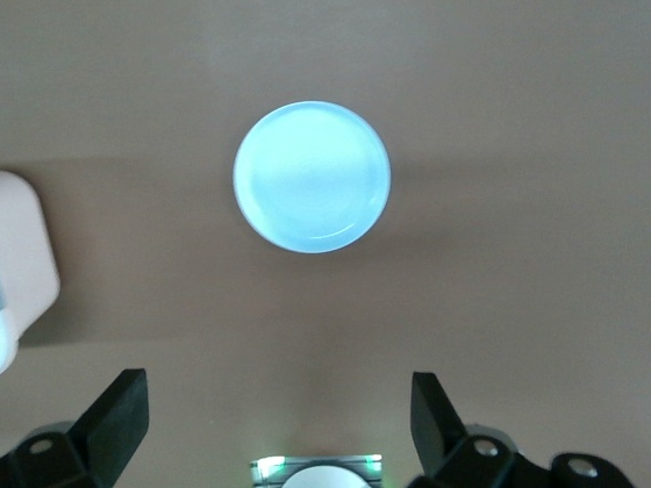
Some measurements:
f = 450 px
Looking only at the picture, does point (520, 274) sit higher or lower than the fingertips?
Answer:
higher
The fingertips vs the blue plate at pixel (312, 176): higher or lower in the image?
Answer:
lower
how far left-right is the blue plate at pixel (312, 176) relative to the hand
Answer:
1.2 cm to the right
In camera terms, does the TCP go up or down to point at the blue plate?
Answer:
up
